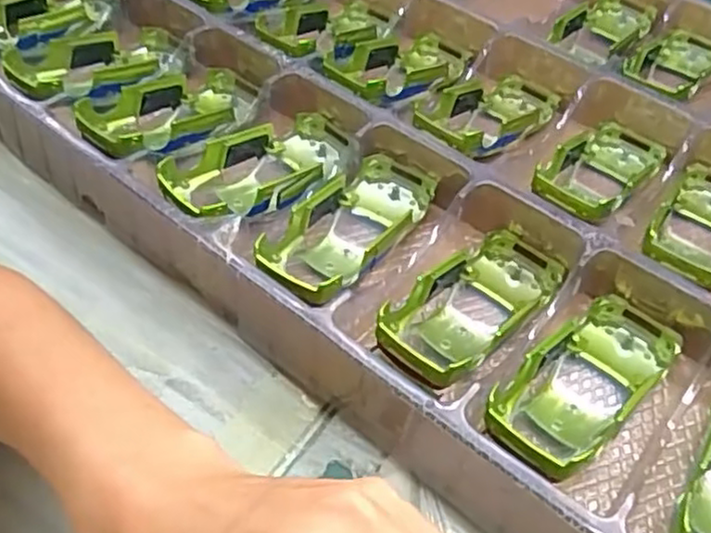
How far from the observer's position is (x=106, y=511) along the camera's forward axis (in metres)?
0.20

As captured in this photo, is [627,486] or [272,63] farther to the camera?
[272,63]

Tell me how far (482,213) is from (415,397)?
15.4cm

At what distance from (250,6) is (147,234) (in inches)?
9.90

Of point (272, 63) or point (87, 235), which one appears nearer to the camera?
point (87, 235)

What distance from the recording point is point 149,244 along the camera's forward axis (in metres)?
0.42

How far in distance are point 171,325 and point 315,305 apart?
3.75 inches

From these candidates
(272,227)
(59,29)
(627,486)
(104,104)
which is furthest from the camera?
(59,29)

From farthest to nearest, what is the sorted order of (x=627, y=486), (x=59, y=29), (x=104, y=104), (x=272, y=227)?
(x=59, y=29)
(x=104, y=104)
(x=272, y=227)
(x=627, y=486)

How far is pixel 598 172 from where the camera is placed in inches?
19.51

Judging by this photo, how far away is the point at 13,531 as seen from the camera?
329mm

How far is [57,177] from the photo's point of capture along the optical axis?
467 mm

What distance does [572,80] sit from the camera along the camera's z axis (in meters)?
0.52

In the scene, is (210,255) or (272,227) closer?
(210,255)

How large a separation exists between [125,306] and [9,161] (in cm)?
15.1

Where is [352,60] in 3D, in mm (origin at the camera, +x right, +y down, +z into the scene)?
(-1, -156, 524)

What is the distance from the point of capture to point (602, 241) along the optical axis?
38.6cm

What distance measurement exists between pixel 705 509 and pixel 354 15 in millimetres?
462

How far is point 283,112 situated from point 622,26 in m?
0.31

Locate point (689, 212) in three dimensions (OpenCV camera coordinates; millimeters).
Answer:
(224, -36, 457)

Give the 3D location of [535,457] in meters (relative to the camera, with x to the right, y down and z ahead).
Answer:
(0.079, 0.083, 0.305)

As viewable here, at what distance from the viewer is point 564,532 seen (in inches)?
12.19

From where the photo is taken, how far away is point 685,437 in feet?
1.18
